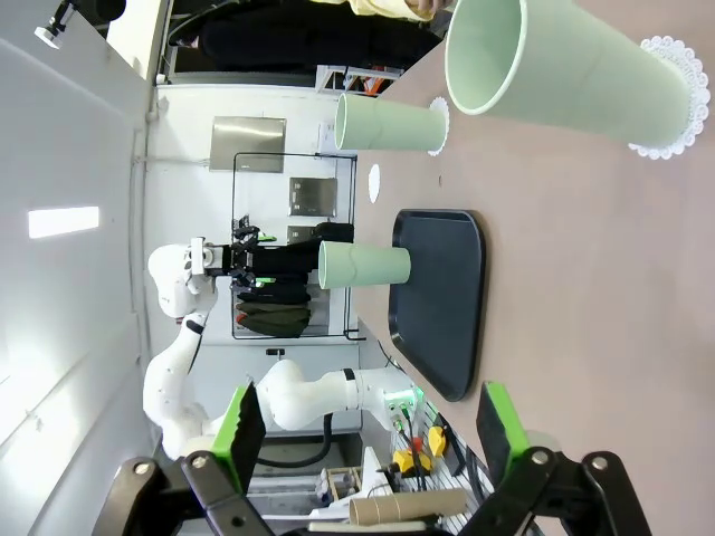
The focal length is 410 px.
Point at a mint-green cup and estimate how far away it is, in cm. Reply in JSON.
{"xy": [346, 265], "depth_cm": 68.8}
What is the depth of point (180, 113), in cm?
377.4
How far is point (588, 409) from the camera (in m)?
0.30
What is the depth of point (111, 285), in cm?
312.9
